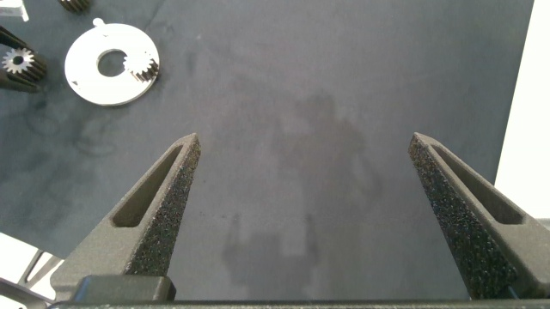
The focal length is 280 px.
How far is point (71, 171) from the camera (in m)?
0.40
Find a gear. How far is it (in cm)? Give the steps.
Pixel: (23, 63)
Opposite edges: (20, 76), (30, 51)
Apparent size = √((30 − 20)² + (76 − 51)²) = 27 px
Physical size ≈ 3.9 cm
Distance = focal length × physical size ÷ apparent size = 280 × 3.9 ÷ 27 = 40.4 cm
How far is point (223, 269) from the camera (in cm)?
38.4
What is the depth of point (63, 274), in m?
0.07
